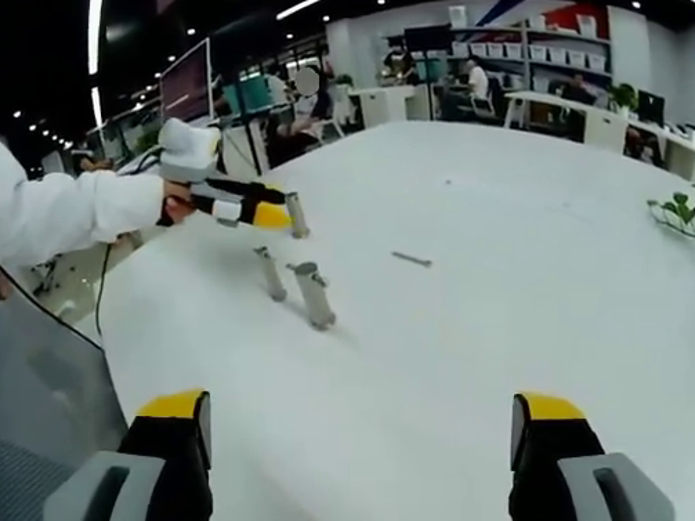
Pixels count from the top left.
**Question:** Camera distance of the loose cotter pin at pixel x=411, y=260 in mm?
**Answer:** 333mm.

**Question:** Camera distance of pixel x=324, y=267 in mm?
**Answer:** 350mm.

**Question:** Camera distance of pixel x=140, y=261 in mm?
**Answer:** 475mm.

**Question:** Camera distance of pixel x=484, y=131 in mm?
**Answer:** 832mm.

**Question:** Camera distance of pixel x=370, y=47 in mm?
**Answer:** 4771mm.

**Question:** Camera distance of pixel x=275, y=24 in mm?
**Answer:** 1489mm.

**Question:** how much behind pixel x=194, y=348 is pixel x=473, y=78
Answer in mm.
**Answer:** 3299mm.

